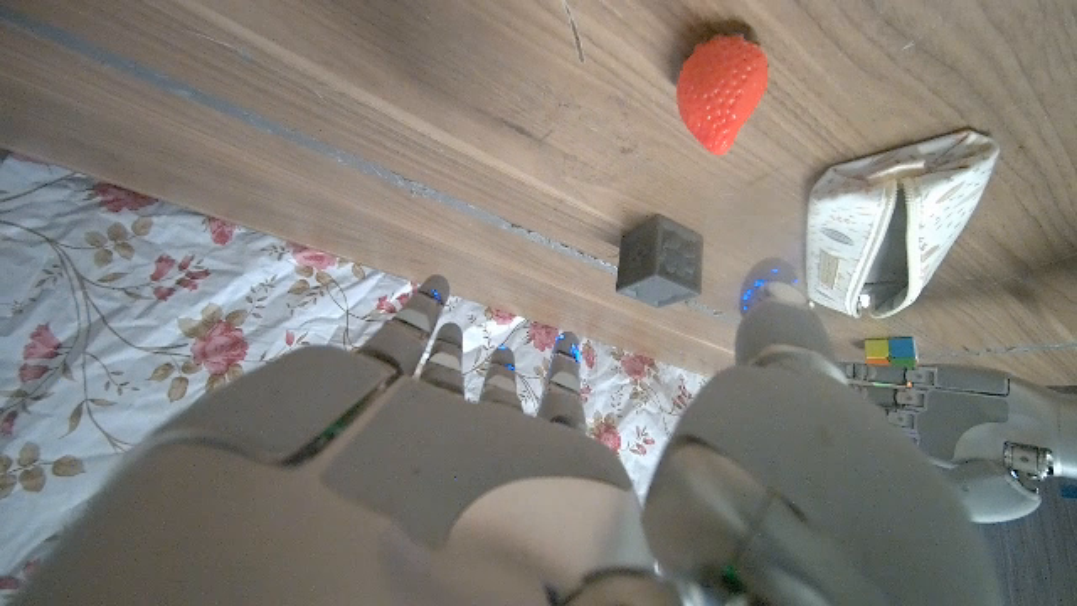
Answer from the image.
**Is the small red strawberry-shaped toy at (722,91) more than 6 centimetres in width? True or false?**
False.

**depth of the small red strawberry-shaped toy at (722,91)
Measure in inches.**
6.6 inches.

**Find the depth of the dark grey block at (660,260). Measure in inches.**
12.2 inches.

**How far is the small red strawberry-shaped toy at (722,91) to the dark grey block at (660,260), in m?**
0.151 metres.

